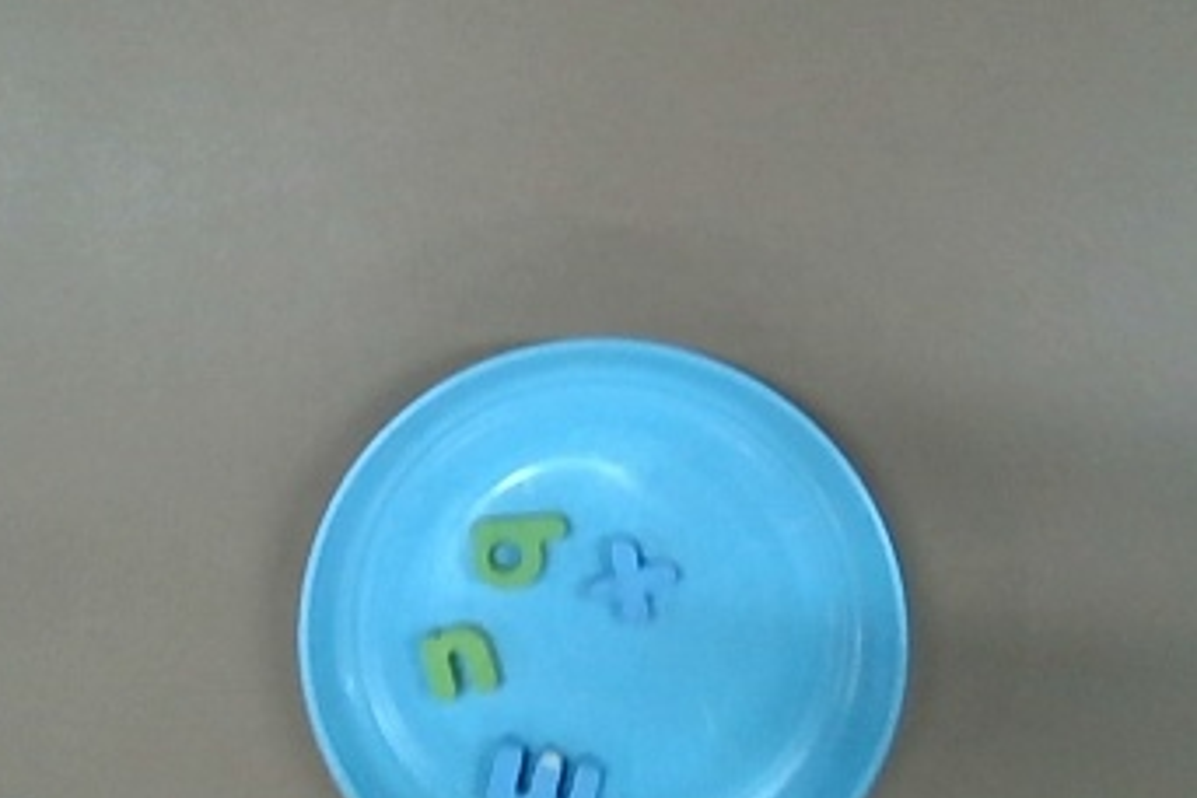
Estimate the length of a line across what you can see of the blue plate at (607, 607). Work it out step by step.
True size ~ 19.8 cm
Edges: (302, 640), (904, 640)
Size in the image = 904 - 302 = 602 px
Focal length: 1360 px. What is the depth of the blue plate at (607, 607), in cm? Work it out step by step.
Distance = focal length * true size / size in the image = 1360 * 19.8 / 602 = 44.7 cm
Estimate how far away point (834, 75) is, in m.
0.460
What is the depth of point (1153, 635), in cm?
46.5
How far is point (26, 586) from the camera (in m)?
0.480
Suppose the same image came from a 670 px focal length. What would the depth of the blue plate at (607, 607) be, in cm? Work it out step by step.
Distance = focal length * true size / size in the image = 670 * 19.8 / 602 = 22.0 cm
